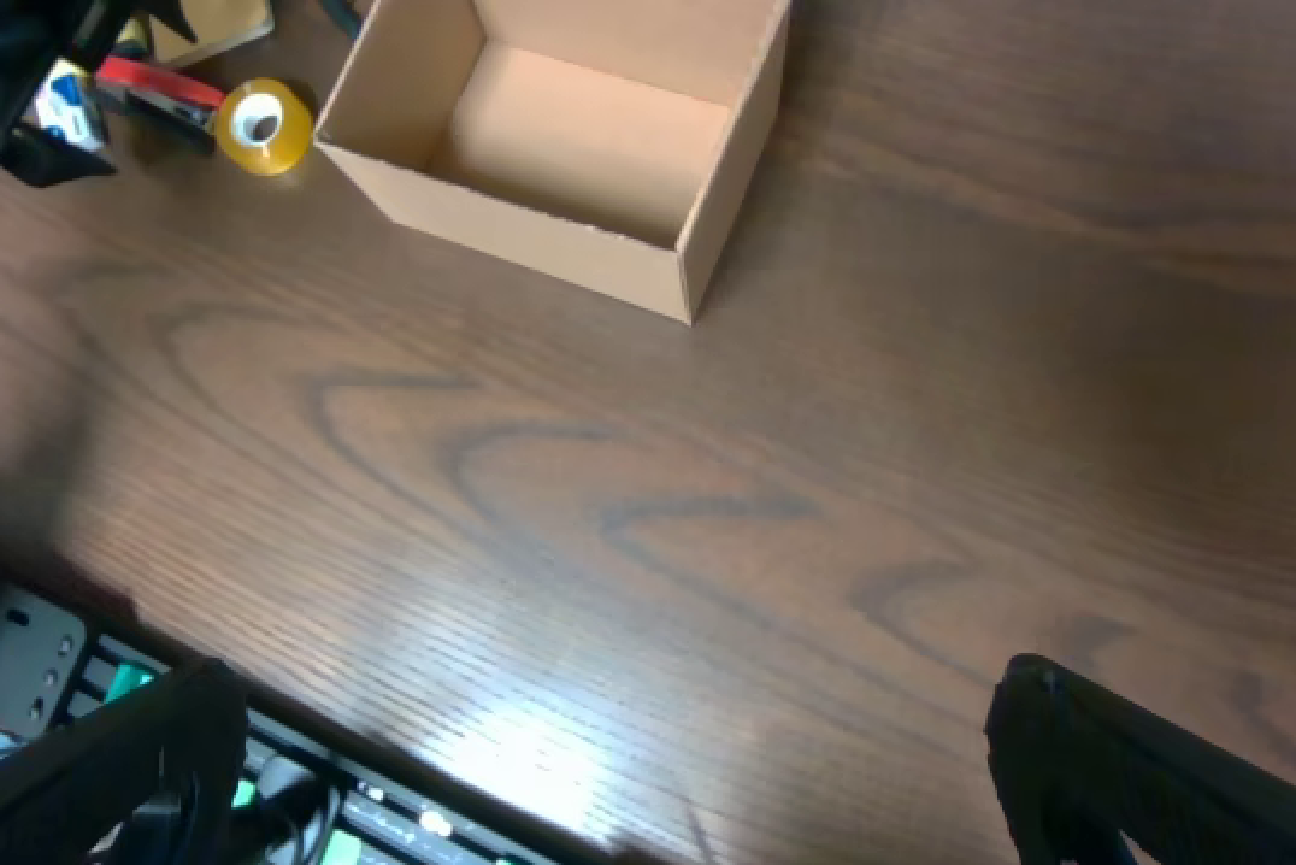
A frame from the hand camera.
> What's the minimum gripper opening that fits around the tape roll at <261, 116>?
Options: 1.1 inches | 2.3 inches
2.3 inches
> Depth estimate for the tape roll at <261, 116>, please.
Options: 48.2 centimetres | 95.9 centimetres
48.2 centimetres
